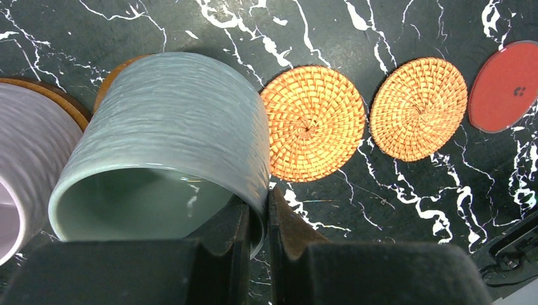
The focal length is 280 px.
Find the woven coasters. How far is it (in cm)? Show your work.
Location: (314, 124)
Edge pixels: (307, 65), (322, 177)
Apparent span = sqrt((322 - 307)^2 + (177 - 65)^2) = 113 px
True span: about 10.6 cm
Depth = focal length * true span / apparent span = 280 * 10.6 / 113 = 26.3 cm
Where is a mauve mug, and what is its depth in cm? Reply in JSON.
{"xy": [26, 171], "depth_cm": 14.9}
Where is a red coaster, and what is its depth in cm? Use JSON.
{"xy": [507, 86], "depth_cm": 26.7}
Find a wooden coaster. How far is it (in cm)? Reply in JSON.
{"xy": [47, 94], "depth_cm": 19.7}
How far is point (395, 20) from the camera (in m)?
0.228
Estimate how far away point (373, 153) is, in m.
0.275
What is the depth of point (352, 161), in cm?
27.4
